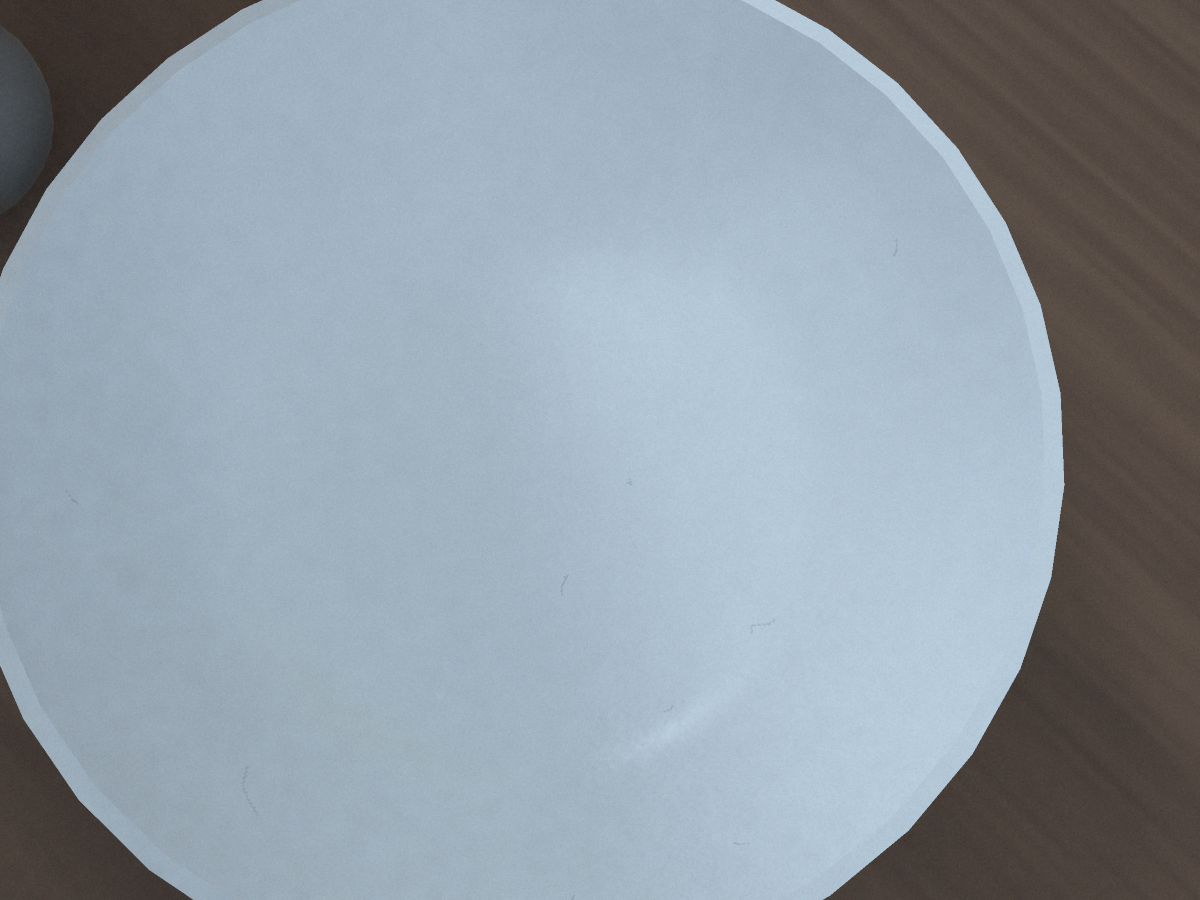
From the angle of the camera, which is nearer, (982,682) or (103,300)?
(982,682)

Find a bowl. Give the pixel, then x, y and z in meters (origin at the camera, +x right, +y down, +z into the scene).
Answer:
(518, 456), at (-0.014, 0.001, 0.306)

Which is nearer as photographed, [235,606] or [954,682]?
[954,682]

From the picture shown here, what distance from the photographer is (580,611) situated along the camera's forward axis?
11.74 inches

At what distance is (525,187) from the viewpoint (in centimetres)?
31.6

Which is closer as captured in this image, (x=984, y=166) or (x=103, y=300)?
(x=103, y=300)

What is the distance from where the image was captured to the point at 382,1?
298 mm

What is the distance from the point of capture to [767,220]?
1.011 ft

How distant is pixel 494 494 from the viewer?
304 mm

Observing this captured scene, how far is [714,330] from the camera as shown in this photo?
313 mm

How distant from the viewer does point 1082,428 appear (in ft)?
1.024

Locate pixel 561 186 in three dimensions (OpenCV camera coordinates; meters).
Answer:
(-0.007, -0.048, 0.316)

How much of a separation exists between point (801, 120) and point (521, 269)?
2.24 inches

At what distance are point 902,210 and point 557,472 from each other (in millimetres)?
74

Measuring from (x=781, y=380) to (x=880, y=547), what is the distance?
1.44 inches

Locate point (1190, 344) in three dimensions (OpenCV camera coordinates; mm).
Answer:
(108, -19, 317)

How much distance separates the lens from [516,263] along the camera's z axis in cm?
31.6

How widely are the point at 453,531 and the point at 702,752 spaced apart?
58 millimetres
